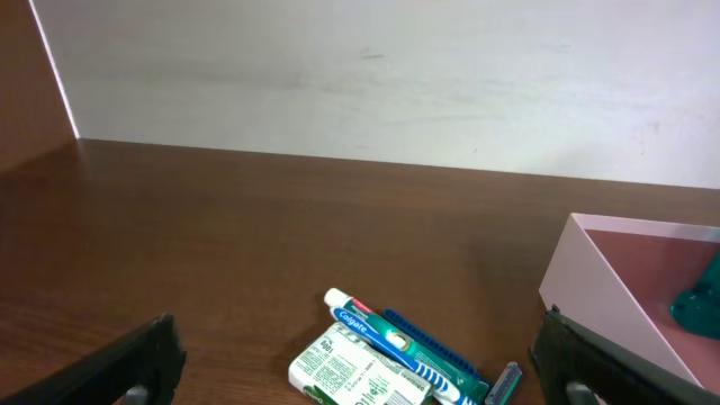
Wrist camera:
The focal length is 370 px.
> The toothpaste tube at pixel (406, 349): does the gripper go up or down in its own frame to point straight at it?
down
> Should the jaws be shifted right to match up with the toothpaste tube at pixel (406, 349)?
yep
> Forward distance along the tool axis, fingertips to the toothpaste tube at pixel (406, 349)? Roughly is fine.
13 cm
